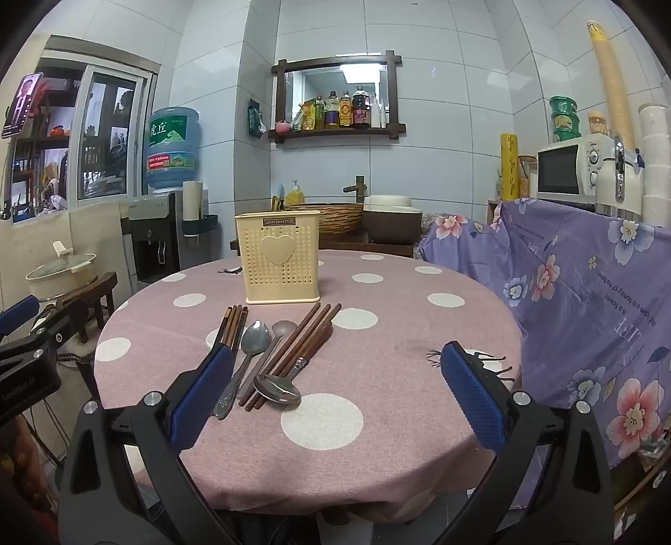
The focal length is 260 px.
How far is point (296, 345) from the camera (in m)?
0.31
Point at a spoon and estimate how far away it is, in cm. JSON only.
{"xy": [283, 328], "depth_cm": 34.8}
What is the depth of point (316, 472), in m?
0.14
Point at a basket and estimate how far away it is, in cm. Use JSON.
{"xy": [278, 243], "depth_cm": 41.4}
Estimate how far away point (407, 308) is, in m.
0.42
